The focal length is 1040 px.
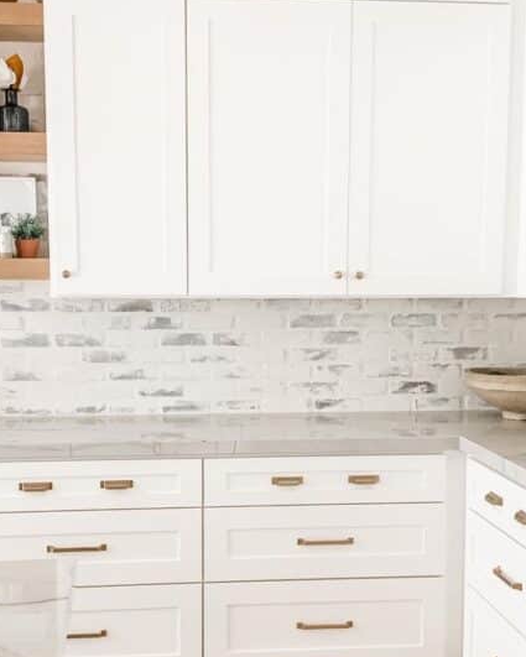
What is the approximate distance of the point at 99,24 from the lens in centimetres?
332

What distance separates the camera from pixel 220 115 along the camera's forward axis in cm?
338

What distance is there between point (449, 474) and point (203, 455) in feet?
2.62

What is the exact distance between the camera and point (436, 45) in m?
3.47

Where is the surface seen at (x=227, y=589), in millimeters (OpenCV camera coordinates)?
(-115, 839, 3280)

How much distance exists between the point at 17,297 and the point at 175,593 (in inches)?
47.1

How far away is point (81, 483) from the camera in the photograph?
3.23 m

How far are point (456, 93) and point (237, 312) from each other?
106cm

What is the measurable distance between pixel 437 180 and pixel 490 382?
27.7 inches

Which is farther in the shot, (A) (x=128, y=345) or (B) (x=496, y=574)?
(A) (x=128, y=345)

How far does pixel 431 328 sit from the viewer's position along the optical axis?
387cm

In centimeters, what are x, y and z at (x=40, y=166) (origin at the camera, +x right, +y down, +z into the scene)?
(-78, -57, 367)

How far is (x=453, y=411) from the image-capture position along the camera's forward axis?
12.7 ft

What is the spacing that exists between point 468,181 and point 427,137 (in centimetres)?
20

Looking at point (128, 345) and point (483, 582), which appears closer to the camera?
point (483, 582)

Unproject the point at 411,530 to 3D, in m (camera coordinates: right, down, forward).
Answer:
(0.48, 0.66, 3.34)

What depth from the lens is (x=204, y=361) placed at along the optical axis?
3758 mm

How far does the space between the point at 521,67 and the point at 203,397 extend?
1.57 m

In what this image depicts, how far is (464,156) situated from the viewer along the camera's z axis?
3503 millimetres

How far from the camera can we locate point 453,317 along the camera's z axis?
3.88 metres
